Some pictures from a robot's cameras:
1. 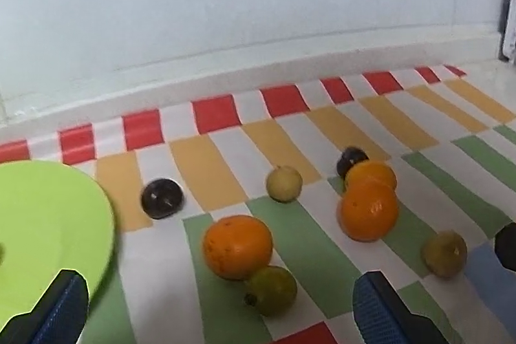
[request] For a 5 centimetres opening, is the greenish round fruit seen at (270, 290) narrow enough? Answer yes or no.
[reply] yes
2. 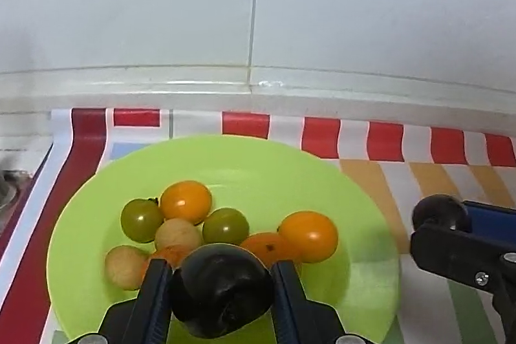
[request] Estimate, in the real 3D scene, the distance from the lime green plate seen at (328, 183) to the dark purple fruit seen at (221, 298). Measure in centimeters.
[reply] 20.2 centimetres
